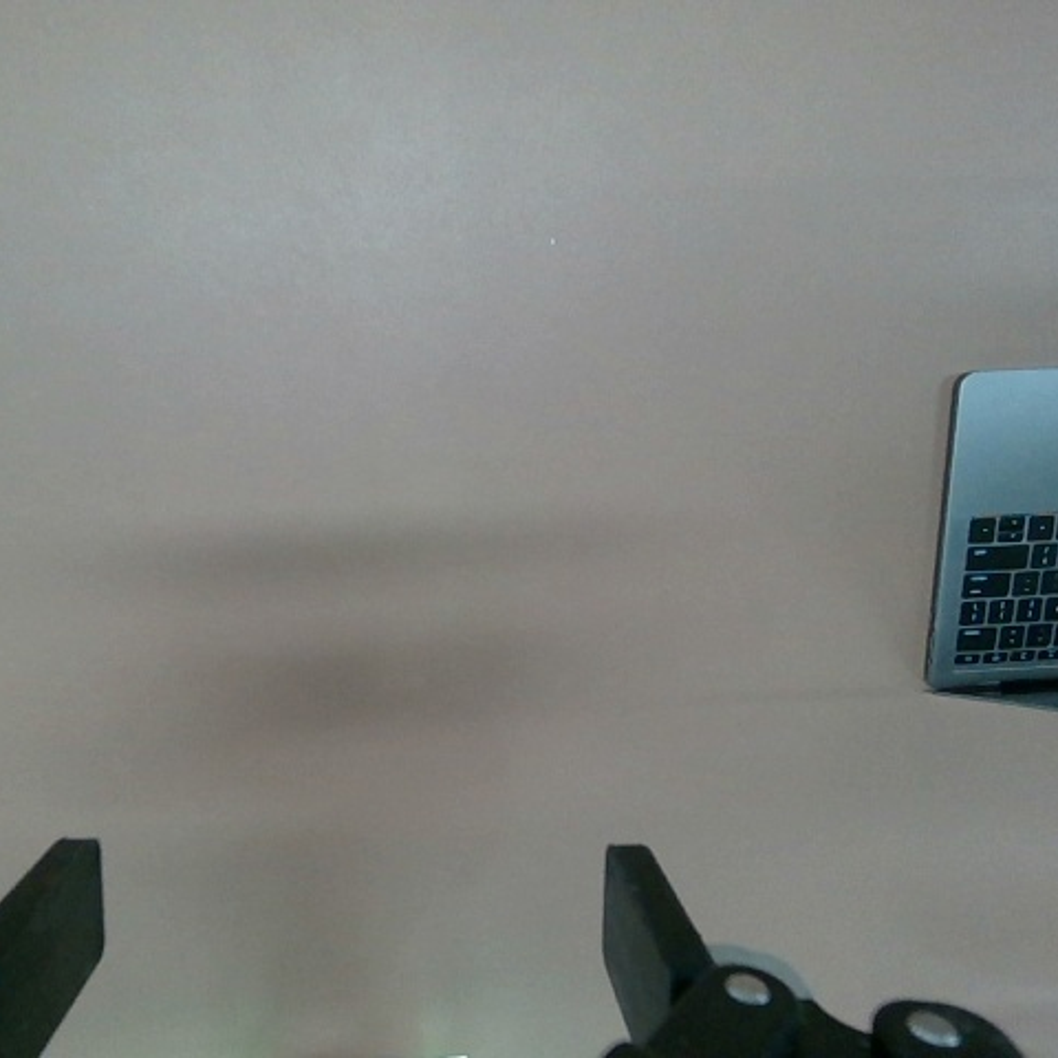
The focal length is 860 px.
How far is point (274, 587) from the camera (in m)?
0.532
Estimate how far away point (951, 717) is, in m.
0.571
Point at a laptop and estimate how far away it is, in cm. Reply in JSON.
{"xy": [1017, 633], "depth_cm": 55.5}
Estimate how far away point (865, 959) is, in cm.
61.0
